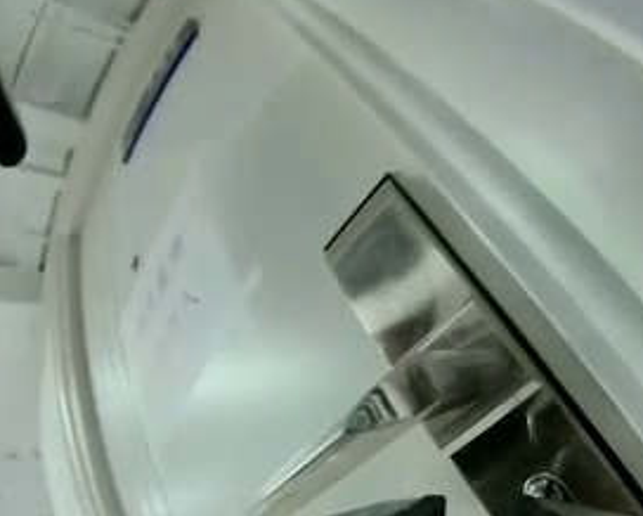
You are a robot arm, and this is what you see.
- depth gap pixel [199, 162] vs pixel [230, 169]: 6 cm
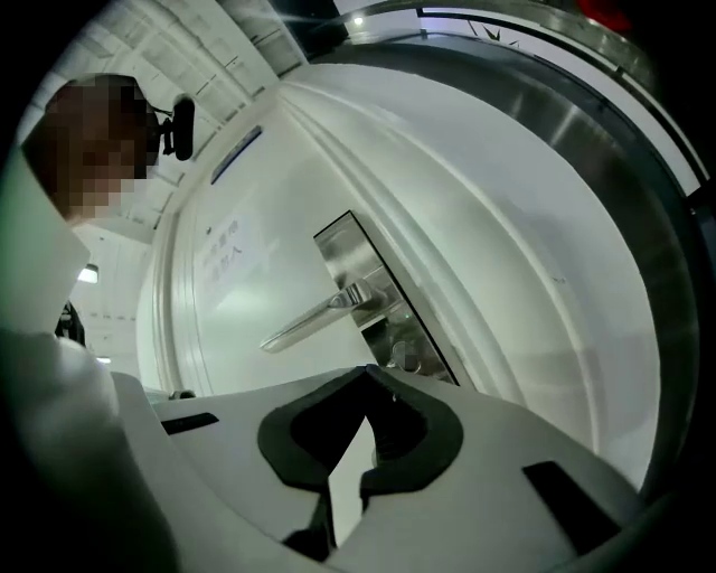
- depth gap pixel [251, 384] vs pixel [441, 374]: 9 cm
